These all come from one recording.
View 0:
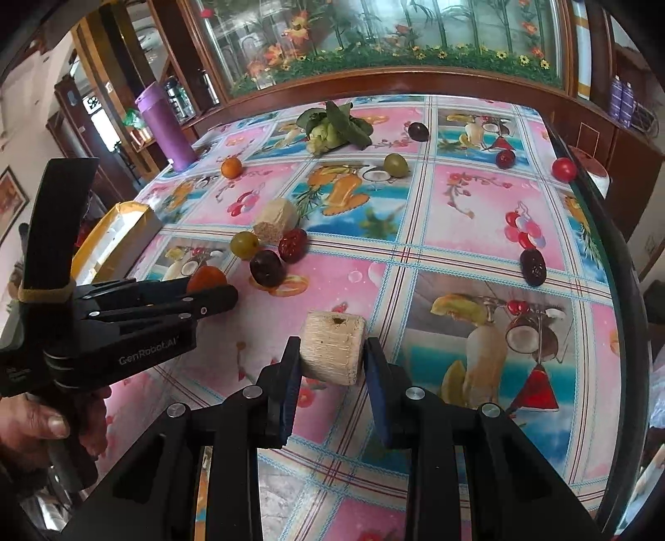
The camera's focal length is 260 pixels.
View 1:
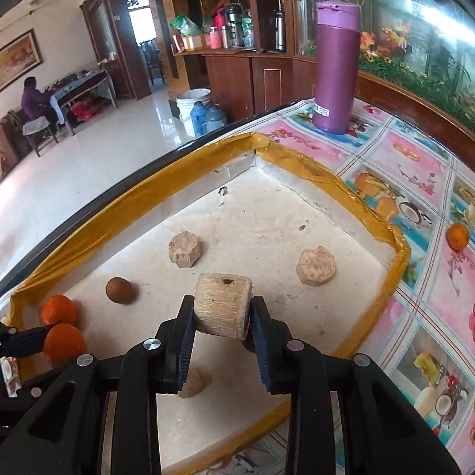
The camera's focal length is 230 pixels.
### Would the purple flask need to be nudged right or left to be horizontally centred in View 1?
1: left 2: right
1

